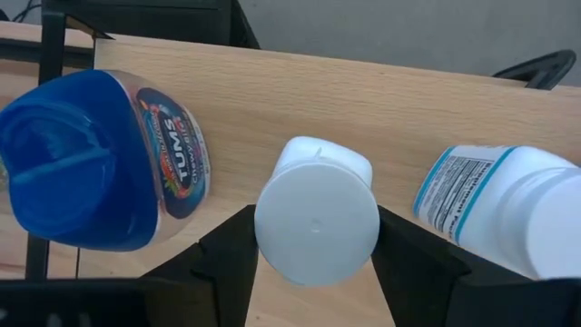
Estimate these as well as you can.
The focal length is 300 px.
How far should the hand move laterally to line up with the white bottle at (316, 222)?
0.2 cm left
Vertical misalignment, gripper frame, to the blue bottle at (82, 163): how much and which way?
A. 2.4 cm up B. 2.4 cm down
A. 2.4 cm up
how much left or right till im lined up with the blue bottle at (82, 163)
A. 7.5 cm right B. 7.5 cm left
B. 7.5 cm left
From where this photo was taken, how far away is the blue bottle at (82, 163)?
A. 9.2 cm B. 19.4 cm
A. 9.2 cm
